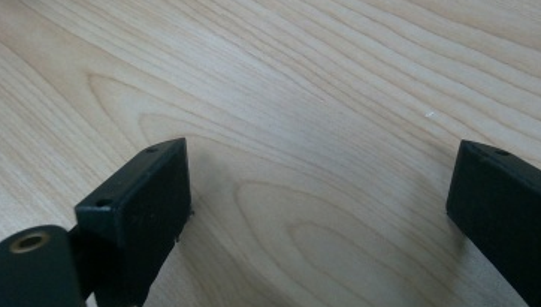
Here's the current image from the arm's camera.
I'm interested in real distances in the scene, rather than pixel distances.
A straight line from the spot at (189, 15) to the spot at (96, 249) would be 11 cm long.
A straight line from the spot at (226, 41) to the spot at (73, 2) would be 7 cm long.
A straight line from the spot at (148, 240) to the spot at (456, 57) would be 13 cm long.
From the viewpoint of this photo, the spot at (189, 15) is 14 cm away.
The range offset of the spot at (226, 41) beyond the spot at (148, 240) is 6 cm.
